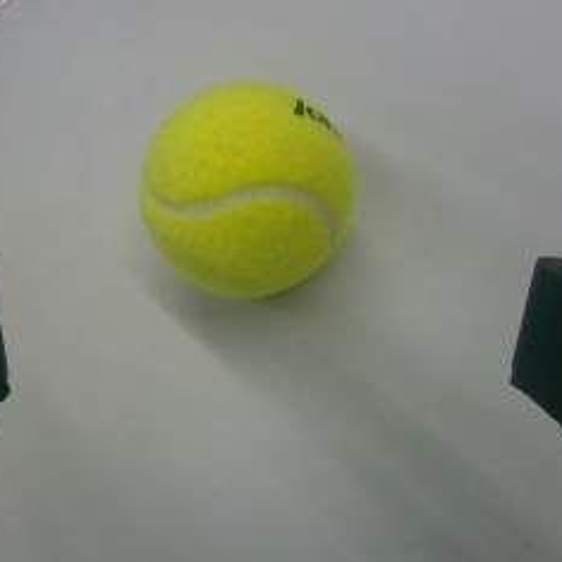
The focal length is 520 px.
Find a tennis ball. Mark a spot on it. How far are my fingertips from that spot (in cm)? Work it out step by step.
Where the fingertips would meet: pixel (262, 317), depth ≈ 11.2 cm
Tennis ball: pixel (249, 185), depth ≈ 13.2 cm
Ahead = object depth - fingertip depth = 13.2 - 11.2 = 2.0 cm
Right of the fingertips ≈ -0.2 cm
Down from the fingertips ≈ -3.2 cm
Straight-line distance = √(ahead² + right² + down²) = √(2.0² + (-0.2)² + (-3.2)²) = 3.8 cm
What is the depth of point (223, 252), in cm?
14.1
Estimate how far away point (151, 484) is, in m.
0.161
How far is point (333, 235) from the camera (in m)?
0.150
